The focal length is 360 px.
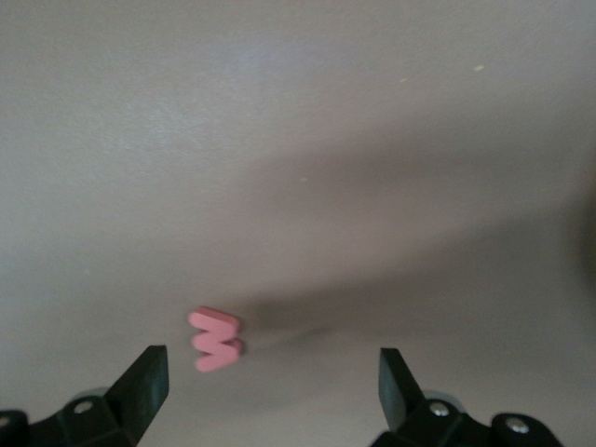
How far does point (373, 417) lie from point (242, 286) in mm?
109

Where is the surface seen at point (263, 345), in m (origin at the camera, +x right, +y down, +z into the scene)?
(-0.021, 0.067, 0.201)

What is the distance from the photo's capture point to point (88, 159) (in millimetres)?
183

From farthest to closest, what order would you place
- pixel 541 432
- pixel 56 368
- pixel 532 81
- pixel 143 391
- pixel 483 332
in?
1. pixel 56 368
2. pixel 483 332
3. pixel 532 81
4. pixel 143 391
5. pixel 541 432

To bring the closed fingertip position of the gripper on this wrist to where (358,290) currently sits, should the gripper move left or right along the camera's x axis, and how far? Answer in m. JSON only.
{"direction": "right", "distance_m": 0.042}

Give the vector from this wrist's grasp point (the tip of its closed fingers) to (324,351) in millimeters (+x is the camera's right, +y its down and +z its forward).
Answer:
(24, 10, 35)

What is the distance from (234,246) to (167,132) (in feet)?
0.21

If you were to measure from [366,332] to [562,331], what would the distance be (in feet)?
0.34

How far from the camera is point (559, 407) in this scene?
198mm

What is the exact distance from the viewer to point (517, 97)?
163 mm

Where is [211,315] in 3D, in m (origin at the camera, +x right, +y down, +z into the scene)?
(-0.047, 0.048, 0.193)

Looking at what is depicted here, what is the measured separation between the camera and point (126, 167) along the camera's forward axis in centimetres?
18.2

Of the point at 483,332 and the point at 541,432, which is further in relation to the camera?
the point at 483,332

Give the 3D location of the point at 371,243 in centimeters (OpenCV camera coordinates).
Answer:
(3.6, 0.9, 18.3)

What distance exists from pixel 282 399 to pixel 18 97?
0.698 ft

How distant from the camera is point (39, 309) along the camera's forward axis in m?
0.20

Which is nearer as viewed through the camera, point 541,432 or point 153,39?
point 541,432

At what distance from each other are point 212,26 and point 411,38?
9.0 centimetres

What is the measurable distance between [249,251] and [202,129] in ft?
0.21

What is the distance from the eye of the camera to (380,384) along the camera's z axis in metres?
0.14

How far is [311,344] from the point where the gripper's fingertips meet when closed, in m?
0.04

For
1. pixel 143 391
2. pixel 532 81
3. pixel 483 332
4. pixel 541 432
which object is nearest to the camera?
pixel 541 432

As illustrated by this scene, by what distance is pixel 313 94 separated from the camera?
0.552 ft

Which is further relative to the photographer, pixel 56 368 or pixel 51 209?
pixel 56 368

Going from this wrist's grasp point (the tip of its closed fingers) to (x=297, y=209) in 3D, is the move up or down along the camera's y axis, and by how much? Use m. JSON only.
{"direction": "up", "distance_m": 0.067}

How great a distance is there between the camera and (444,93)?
0.16 meters

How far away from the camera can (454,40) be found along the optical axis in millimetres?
159
